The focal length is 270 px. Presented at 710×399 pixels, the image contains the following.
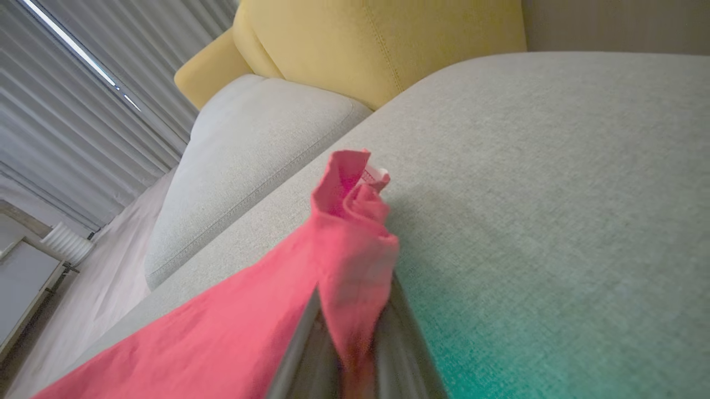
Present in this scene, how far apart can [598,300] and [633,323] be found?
0.013 metres

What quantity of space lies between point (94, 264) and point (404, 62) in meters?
2.886

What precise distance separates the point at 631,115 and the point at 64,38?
3.937 metres

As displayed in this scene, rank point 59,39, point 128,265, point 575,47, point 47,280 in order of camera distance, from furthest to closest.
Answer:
point 59,39
point 47,280
point 128,265
point 575,47

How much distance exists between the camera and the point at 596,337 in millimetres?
99

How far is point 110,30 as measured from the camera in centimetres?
244.0

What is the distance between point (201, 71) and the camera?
2192 millimetres

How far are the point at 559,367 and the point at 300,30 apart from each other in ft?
2.507

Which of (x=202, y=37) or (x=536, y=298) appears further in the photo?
(x=202, y=37)

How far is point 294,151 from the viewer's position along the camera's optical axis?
502 mm

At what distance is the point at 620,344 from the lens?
0.094 m

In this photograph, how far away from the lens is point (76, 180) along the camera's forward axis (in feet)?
9.294

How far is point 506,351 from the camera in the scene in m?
0.110

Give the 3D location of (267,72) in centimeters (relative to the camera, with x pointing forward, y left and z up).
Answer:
(147.2, 47.9, 81.2)

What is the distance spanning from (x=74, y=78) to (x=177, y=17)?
3.796ft

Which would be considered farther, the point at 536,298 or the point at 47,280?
the point at 47,280

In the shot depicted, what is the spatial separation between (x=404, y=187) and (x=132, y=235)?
260.5 centimetres

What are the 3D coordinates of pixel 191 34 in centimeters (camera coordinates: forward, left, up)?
(269.0, 166.1, 190.1)

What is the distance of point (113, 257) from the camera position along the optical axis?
1999 mm

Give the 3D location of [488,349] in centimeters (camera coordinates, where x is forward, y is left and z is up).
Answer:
(11.3, -5.5, -5.4)

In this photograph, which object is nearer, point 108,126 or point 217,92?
point 217,92

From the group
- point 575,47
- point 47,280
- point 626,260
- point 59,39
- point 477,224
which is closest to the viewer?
point 626,260

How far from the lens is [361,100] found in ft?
1.881
